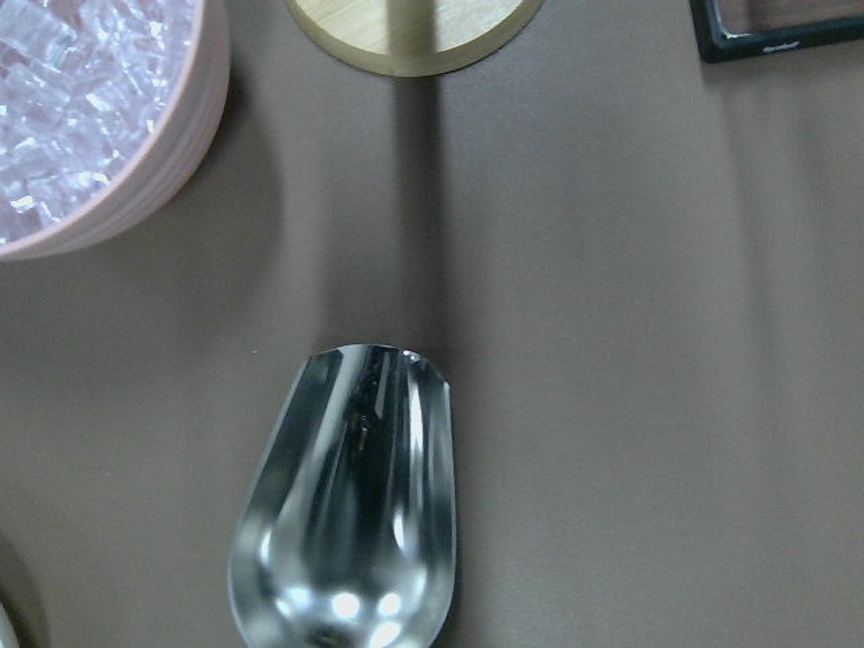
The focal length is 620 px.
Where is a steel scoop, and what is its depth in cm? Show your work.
Position in the image: (343, 552)
Endpoints: (250, 496), (454, 496)
Size in pixels = 454 - 250 = 204 px
Real size ≈ 9.4 cm
Distance = focal length × real size / size in pixels = 620 × 9.4 / 204 = 28.6 cm
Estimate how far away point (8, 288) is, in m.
0.336
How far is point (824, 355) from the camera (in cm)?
29.2
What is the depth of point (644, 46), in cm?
31.0
